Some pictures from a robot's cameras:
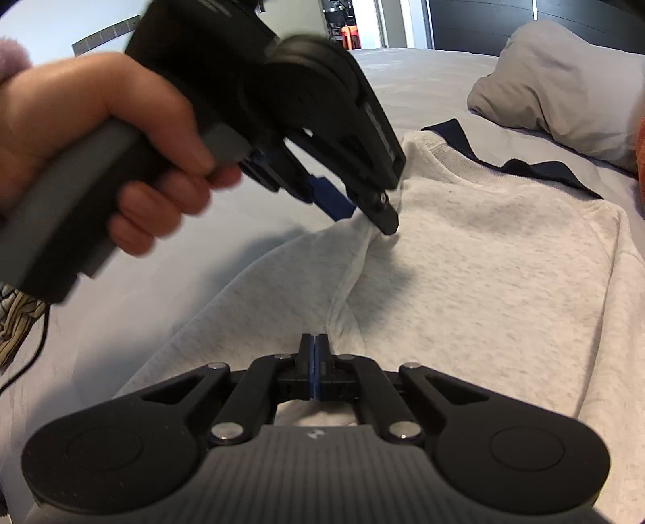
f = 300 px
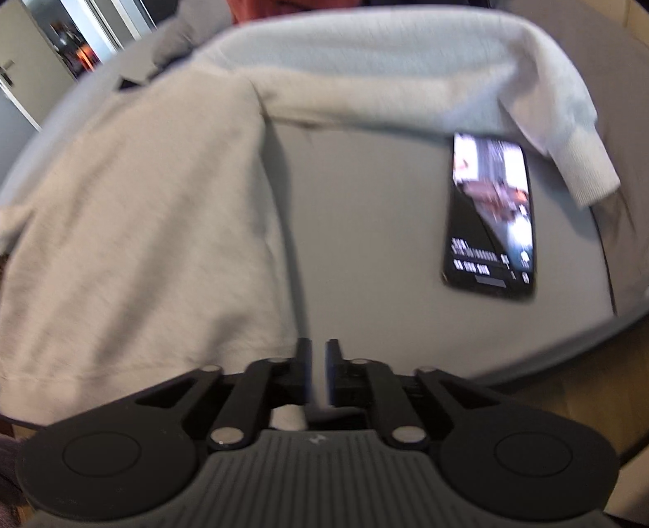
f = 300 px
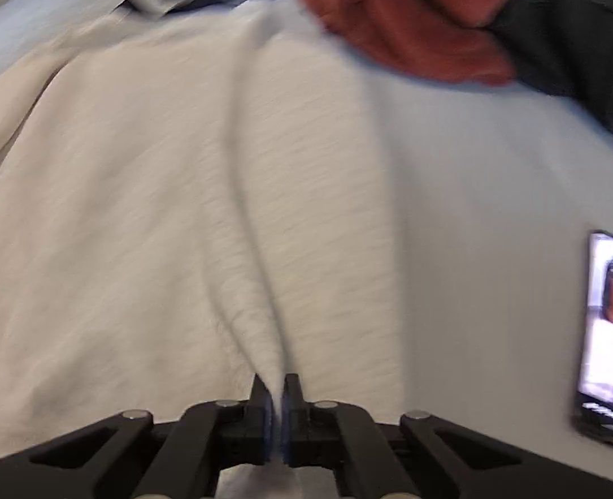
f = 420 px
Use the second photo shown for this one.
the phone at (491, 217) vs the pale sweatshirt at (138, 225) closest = The phone.
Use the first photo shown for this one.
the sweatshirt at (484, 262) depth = 6.9 inches.
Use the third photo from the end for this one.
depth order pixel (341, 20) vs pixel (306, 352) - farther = Pixel (341, 20).
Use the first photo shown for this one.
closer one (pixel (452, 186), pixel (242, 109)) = Pixel (242, 109).
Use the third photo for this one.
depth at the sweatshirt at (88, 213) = 10.7 inches.
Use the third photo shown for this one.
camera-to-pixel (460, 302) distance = 9.2 inches.
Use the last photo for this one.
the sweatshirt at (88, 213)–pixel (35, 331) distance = 3.8 inches.
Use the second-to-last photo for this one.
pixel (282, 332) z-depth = 8.2 inches.
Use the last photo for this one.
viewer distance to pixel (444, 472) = 2.5 inches.
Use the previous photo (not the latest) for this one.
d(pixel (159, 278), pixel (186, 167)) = 5.1 inches.
